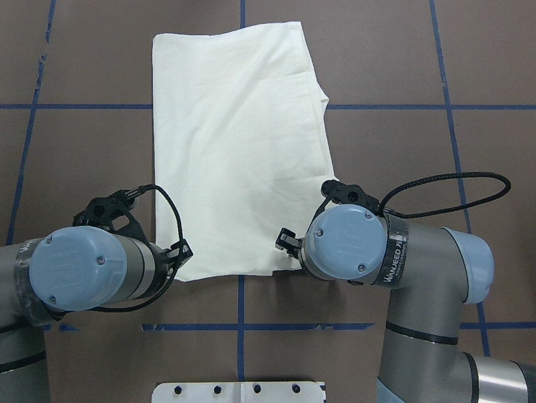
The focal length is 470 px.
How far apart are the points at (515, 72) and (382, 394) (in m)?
0.727
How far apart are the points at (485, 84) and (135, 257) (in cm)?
77.3
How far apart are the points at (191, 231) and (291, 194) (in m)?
0.188
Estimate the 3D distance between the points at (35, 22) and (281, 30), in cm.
51.1
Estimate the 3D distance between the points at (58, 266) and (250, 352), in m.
0.423
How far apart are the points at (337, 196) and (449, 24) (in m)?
0.557
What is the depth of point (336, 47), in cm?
94.6
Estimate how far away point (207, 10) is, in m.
0.981
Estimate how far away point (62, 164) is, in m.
0.855
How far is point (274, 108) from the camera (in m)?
0.890
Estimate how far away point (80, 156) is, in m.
0.858
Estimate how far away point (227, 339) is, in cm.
75.1
